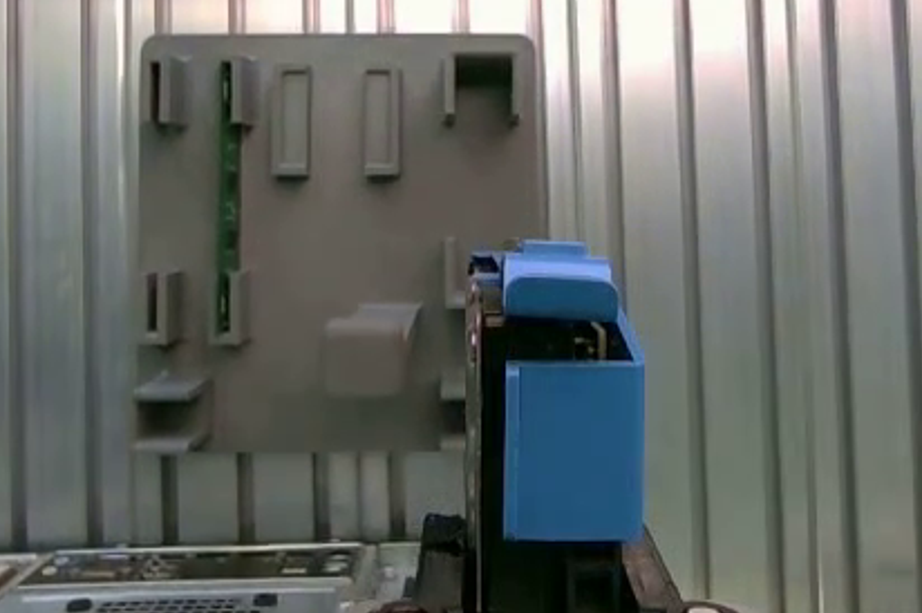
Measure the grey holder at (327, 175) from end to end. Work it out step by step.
Physical size ≈ 21.3 cm
Endpoints: (339, 36), (339, 448)
Apparent size = 448 - 36 = 412 px
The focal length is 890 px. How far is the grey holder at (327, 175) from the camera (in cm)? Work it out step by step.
Distance = focal length × physical size / apparent size = 890 × 21.3 / 412 = 46.0 cm
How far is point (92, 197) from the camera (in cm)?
46.3
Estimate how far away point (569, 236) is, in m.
0.46
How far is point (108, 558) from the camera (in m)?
0.43
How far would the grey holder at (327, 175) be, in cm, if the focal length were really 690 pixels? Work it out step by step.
Distance = focal length × physical size / apparent size = 690 × 21.3 / 412 = 35.7 cm
